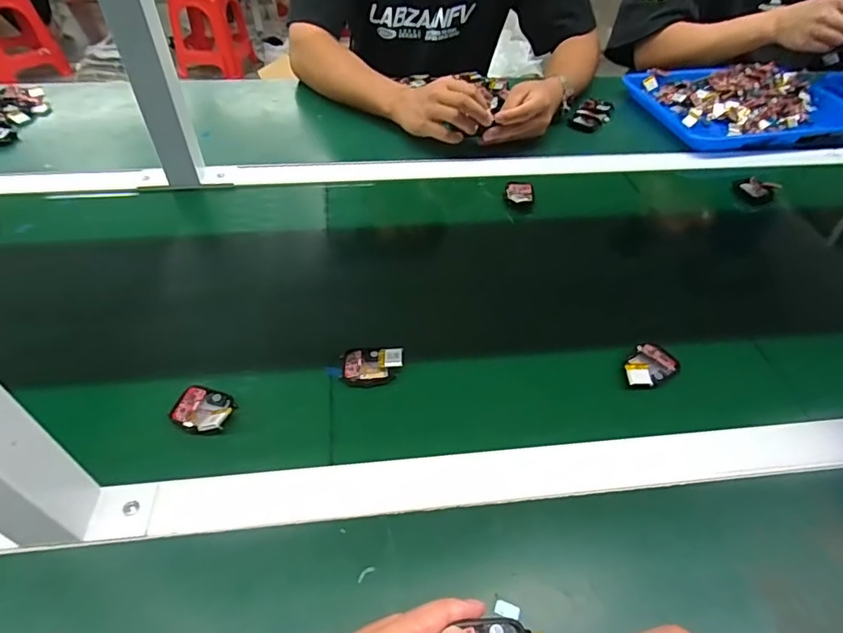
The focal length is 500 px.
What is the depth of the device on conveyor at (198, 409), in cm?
41.2
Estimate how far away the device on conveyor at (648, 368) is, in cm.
45.6
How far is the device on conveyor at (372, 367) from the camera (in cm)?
44.8
